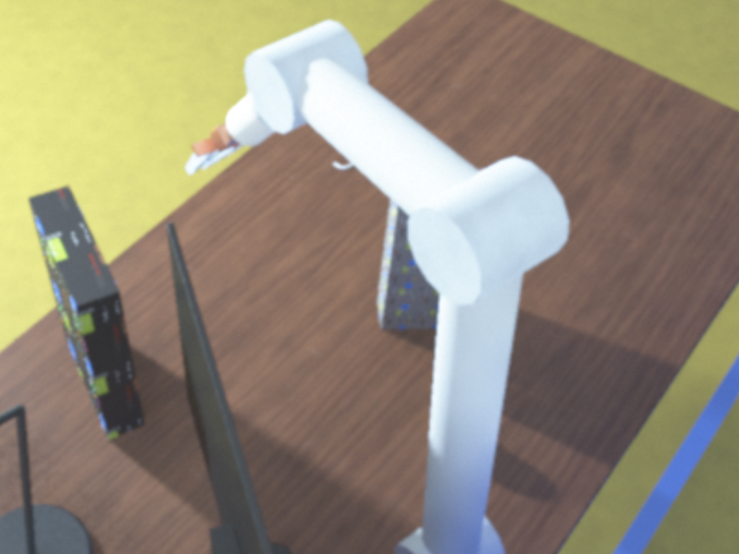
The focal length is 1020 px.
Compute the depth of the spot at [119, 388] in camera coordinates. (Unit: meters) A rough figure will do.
About 1.4m.
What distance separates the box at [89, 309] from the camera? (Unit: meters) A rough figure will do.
About 1.2m.
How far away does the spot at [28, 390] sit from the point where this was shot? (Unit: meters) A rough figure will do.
About 1.5m.
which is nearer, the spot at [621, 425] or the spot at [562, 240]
The spot at [562, 240].
